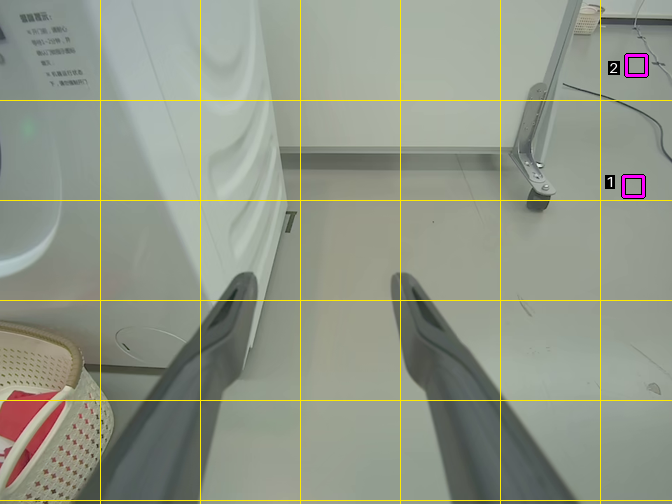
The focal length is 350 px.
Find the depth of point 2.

Approximately 62.8 inches.

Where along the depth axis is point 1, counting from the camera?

Approximately 34.9 inches.

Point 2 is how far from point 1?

Approximately 46.1 inches.

